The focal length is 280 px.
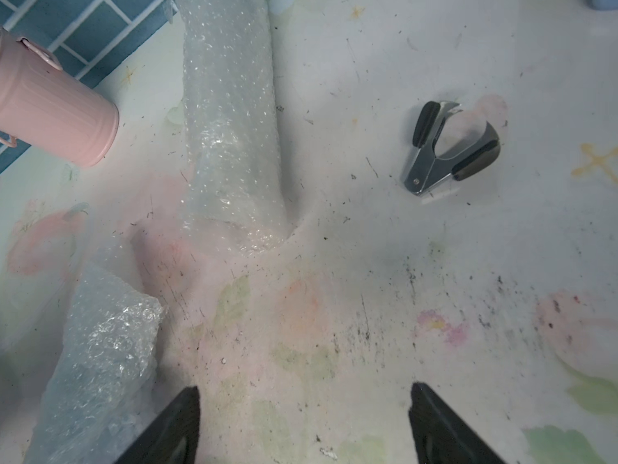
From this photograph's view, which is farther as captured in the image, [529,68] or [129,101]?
[129,101]

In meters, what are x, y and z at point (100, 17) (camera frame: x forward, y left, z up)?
(0.368, 0.284, 0.271)

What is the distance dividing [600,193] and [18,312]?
0.591m

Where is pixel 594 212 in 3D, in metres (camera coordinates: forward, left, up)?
(0.161, -0.158, 0.010)

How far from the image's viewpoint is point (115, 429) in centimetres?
18.6

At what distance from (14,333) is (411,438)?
18.73 inches

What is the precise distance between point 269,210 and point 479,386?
6.33 inches

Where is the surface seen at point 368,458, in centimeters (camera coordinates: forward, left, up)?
(16.8, -3.6, -12.9)

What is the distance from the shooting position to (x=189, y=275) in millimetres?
253

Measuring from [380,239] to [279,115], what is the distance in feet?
0.486

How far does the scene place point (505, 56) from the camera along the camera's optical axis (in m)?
0.201

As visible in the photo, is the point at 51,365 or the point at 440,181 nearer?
the point at 440,181

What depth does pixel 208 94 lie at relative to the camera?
19.7 cm

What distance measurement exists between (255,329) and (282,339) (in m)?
0.024

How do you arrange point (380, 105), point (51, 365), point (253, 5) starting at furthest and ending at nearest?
point (51, 365) → point (253, 5) → point (380, 105)

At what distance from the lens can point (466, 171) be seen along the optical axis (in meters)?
0.180

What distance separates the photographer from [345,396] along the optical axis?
0.181 m

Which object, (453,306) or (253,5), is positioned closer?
(453,306)

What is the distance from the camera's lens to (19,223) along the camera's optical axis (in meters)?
0.404

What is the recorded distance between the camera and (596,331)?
0.148m

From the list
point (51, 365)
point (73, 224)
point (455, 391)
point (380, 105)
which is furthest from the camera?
point (73, 224)

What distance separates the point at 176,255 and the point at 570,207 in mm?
298

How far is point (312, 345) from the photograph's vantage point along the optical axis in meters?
0.197
